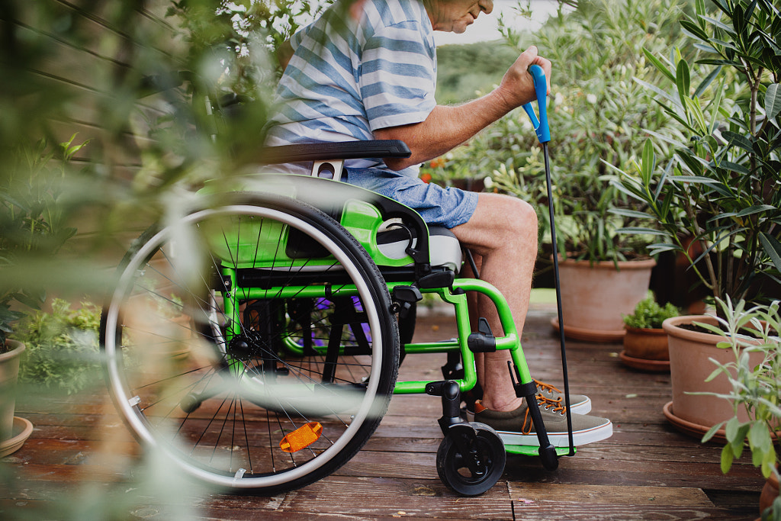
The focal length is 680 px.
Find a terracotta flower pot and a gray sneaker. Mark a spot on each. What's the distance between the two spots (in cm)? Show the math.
Terracotta flower pot: at (695, 376), depth: about 166.4 cm
Gray sneaker: at (553, 421), depth: about 154.7 cm
Difference across the image: about 38.3 cm
Depth difference = 166.4 - 154.7 = 11.7 cm
Distance = sqrt(difference across the image^2 + depth difference^2) = sqrt(38.3^2 + 11.7^2) = 40.0 cm
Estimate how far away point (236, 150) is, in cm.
55.1
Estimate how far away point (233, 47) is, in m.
0.562
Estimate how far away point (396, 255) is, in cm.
139.7
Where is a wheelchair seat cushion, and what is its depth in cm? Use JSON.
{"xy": [436, 246], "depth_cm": 141.2}
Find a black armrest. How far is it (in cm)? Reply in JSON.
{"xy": [335, 151], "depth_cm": 128.8}
